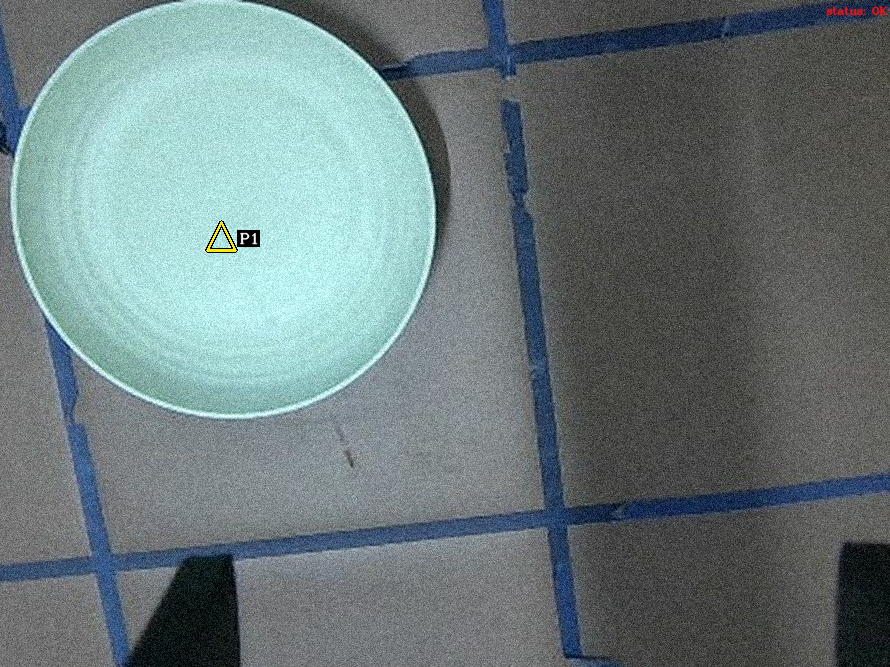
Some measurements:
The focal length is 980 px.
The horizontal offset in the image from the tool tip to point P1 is 13 centimeters to the left.
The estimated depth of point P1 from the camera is 48 centimeters.
